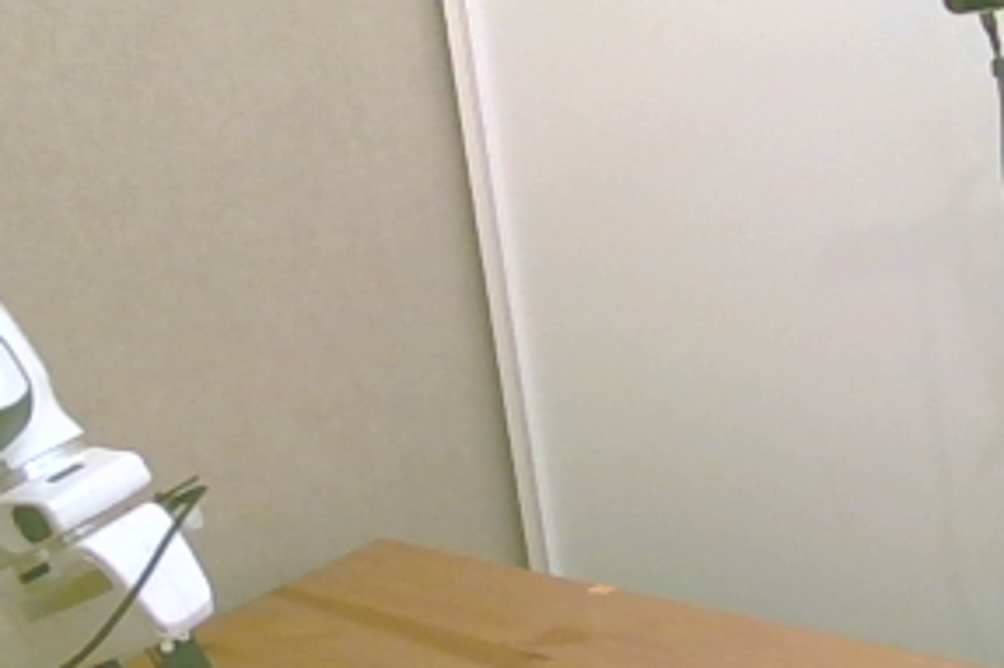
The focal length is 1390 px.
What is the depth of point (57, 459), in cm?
79.2
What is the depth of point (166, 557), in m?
0.76
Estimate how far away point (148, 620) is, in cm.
76.0
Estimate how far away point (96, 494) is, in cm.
75.6
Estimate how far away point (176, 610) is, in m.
0.76
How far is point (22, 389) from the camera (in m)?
0.75
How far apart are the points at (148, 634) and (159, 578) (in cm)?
3.7
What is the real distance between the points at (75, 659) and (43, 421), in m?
0.15
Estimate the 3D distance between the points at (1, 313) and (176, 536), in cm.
17.0
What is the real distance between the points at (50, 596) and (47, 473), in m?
0.09
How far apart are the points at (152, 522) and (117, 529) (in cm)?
1.9
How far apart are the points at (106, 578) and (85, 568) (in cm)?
2.0
